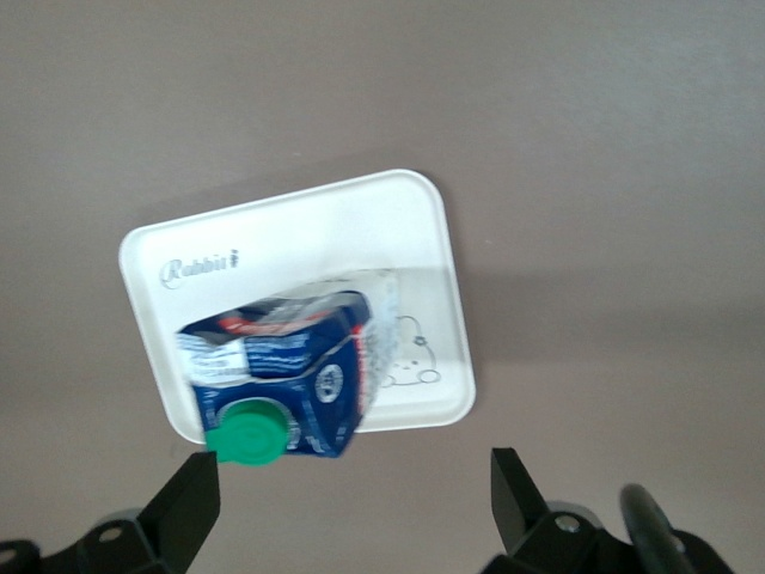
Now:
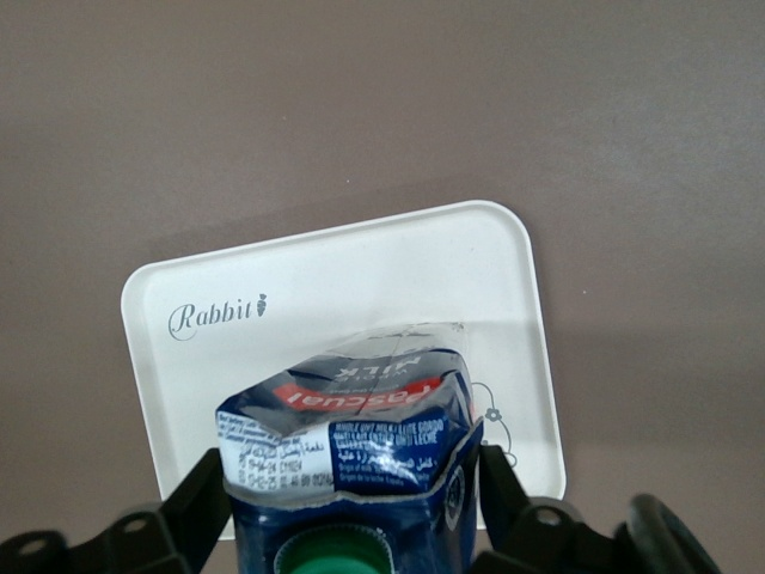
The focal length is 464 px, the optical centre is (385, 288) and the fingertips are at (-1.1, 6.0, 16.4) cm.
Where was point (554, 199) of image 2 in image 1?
[463, 166]
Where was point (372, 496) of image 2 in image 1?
[268, 378]
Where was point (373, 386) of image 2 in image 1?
[292, 318]
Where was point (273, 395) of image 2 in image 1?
[218, 324]
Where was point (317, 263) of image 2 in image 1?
[275, 223]
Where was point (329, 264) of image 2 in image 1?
[285, 224]
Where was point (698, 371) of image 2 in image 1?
[577, 303]
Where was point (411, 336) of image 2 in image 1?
[337, 281]
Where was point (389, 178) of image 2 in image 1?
[329, 151]
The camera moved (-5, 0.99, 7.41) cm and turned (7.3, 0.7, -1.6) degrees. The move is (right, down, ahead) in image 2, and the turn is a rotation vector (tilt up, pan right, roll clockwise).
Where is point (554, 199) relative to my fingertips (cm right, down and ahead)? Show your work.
In image 1: (463, 166)
Lens distortion: small
With the camera's turn undone = (463, 166) rotated by (-7.3, -0.7, 1.6) degrees = (458, 230)
Parallax in x = 458 − 554 = -96 px
Pixels from centre = 458 − 385 = 73 px
Depth = (focal length × move right − pixels from centre × move ahead) ÷ parallax = (464 × (-5) − 73 × 7.41) ÷ (-96) = (-2320 − 540.93) ÷ (-96) = -2860.93 ÷ (-96) = 29.8 cm
Right of the camera = (x − centre x) × depth ÷ focal length = (554 − 385) × 29.8 ÷ 464 = 10.9 cm
Down from the camera = (y − centre y) × depth ÷ focal length = (199 − 288) × 29.8 ÷ 464 = -5.7 cm
Offset = (right, down, depth) − fingertips = (10.9, -5.7, 29.8) − (-1.1, 6.0, 16.4) = (12.0, -11.7, 13.4) cm
Between the fingers? no
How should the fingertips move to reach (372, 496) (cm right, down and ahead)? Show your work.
In image 1: (268, 378)
Lens distortion: small
With the camera's turn undone = (268, 378) rotated by (-7.3, -0.7, 1.6) degrees = (255, 438)
Parallax in x = 255 − 372 = -117 px
Pixels from centre = 255 − 385 = -130 px
Depth = (focal length × move right − pixels from centre × move ahead) ÷ parallax = (464 × (-5) − (-130) × 7.41) ÷ (-117) = (-2320 − (-963.3)) ÷ (-117) = -1356.7 ÷ (-117) = 11.6 cm
Right of the camera = (x − centre x) × depth ÷ focal length = (372 − 385) × 11.6 ÷ 464 = -0.3 cm
Down from the camera = (y − centre y) × depth ÷ focal length = (496 − 288) × 11.6 ÷ 464 = 5.2 cm
Offset = (right, down, depth) − fingertips = (-0.3, 5.2, 11.6) − (-1.1, 6.0, 16.4) = (0.8, -0.8, -4.8) cm
Between the fingers? maybe
